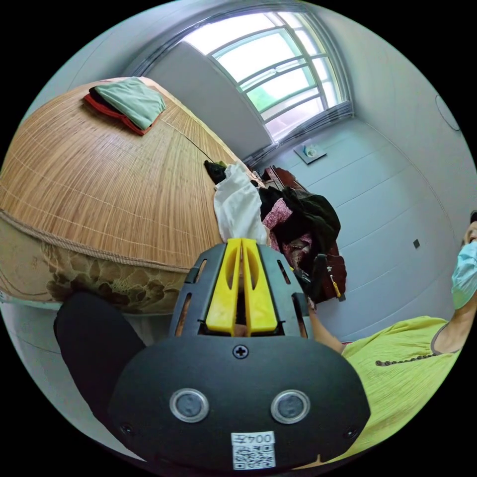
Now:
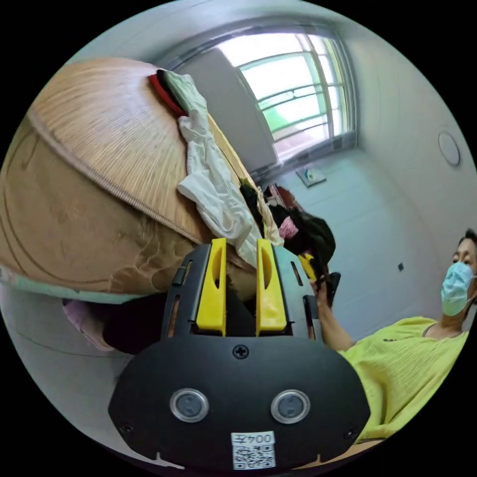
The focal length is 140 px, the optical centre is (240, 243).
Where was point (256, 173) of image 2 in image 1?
[251, 158]
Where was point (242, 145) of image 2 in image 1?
[231, 131]
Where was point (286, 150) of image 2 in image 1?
[281, 129]
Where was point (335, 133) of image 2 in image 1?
[329, 105]
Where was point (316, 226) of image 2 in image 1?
[314, 205]
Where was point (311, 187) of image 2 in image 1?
[312, 164]
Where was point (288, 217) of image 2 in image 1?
[281, 199]
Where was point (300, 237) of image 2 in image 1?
[295, 220]
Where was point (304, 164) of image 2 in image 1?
[301, 141]
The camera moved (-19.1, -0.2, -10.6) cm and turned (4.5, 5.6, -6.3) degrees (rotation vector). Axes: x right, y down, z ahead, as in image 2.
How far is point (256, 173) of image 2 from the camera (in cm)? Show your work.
Match in image 1: (251, 158)
Lens distortion: too large to triangulate
Estimated depth ≈ 282.2 cm
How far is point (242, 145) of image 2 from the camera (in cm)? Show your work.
Match in image 1: (231, 131)
Lens distortion: too large to triangulate
Estimated depth ≈ 226.6 cm
